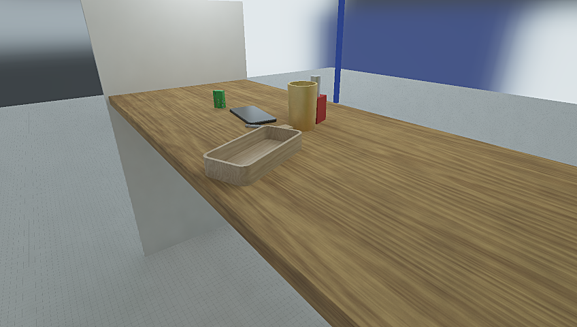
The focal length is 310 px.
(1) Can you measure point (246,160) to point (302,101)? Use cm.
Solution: 21.2
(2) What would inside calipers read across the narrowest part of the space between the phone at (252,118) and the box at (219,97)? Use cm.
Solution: 3.8
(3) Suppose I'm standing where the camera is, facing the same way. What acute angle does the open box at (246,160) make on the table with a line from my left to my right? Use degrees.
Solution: 60
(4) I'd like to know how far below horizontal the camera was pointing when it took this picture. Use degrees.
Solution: 25
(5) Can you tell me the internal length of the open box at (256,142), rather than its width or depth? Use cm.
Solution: 18.4
